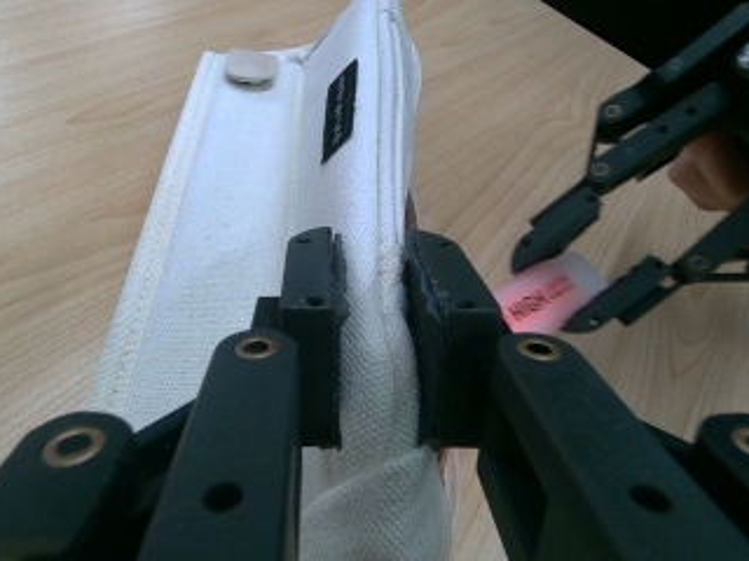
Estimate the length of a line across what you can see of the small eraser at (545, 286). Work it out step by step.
True span ≈ 2.2 cm
Edge pixels: (532, 267), (566, 318)
Apparent span = √((566 − 532)² + (318 − 267)²) = 61 px
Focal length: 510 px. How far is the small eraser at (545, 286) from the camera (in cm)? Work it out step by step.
Depth = focal length × true span / apparent span = 510 × 2.2 / 61 = 18.4 cm
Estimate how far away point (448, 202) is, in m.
0.274
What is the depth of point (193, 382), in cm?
16.8
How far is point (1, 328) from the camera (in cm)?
16.7
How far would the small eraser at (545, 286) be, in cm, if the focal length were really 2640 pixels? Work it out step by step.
Depth = focal length × true span / apparent span = 2640 × 2.2 / 61 = 95.2 cm
